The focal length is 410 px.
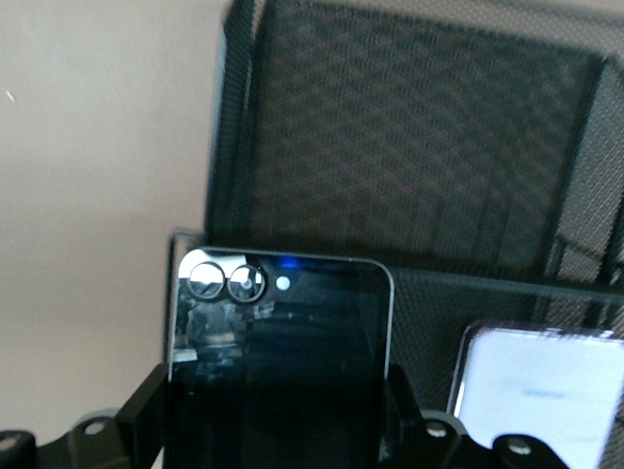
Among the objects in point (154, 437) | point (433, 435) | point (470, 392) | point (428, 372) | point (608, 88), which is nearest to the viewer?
point (433, 435)

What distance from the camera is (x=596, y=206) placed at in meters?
0.281

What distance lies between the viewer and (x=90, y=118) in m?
0.289

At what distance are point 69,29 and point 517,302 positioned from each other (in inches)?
14.90

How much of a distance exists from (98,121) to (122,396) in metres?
0.222

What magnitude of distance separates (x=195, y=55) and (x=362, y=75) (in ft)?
0.383

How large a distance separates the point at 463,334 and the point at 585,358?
0.175ft

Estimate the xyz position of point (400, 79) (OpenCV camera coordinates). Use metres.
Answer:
(0.063, -0.109, 0.290)

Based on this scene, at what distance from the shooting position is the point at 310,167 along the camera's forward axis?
0.302 meters

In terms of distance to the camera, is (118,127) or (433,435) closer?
(433,435)

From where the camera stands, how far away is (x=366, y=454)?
0.477ft

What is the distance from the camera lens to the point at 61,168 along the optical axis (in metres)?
0.296

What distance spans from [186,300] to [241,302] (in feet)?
0.064

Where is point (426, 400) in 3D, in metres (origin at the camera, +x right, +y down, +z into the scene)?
(0.061, 0.088, 0.221)

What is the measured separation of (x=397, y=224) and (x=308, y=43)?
145mm

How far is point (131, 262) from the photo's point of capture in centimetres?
31.5

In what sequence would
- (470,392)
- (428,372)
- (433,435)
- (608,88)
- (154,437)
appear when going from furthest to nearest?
(608,88) > (428,372) > (470,392) > (154,437) > (433,435)

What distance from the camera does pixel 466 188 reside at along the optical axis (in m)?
0.311

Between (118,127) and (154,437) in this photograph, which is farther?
(118,127)

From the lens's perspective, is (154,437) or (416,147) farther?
(416,147)

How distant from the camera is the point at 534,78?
0.965ft

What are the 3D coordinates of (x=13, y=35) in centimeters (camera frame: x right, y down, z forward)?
(-20.3, -13.5, 27.5)

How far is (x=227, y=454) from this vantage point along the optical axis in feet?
0.474
